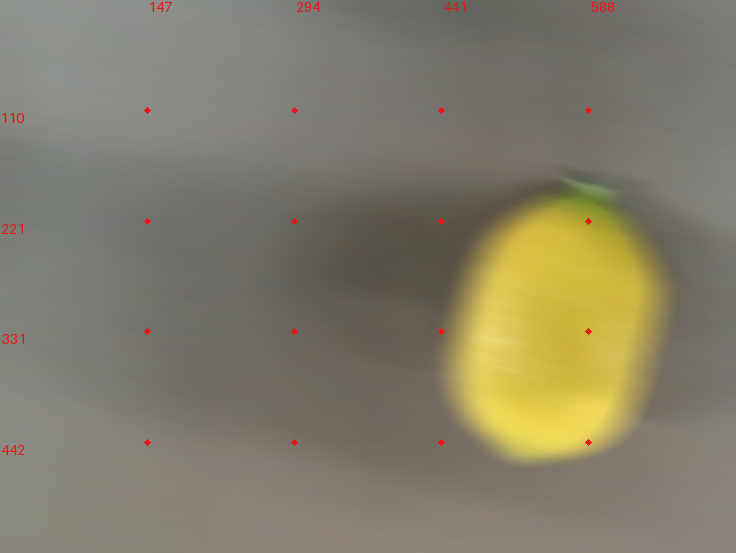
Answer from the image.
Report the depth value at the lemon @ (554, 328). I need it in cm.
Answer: 23.0 centimeters
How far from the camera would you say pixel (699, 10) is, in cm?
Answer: 22.6 centimeters
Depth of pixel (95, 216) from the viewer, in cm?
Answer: 34.9 centimeters
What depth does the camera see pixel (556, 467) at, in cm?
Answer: 31.3 centimeters
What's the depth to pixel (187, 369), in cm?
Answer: 36.6 centimeters
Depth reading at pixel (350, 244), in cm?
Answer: 30.7 centimeters
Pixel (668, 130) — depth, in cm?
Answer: 24.4 centimeters
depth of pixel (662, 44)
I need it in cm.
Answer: 23.4 centimeters
